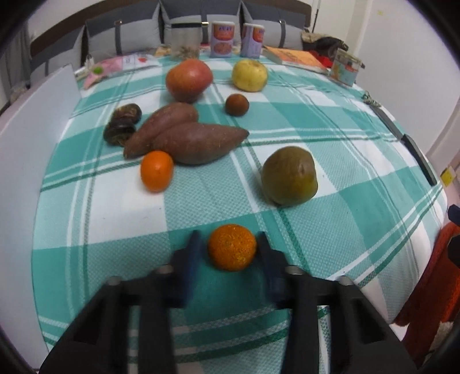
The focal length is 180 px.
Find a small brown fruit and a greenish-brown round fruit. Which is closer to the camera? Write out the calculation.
Small brown fruit: pixel (237, 104), depth ≈ 20.5 cm
Greenish-brown round fruit: pixel (289, 182), depth ≈ 12.2 cm
Depths: 12.2 < 20.5
Closer to the camera: greenish-brown round fruit
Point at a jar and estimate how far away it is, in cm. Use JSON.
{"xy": [186, 49], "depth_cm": 36.3}
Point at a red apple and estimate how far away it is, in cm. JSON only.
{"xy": [187, 79], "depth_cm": 19.0}
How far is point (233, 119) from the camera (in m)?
0.215
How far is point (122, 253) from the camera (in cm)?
11.2
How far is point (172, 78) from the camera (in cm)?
19.1
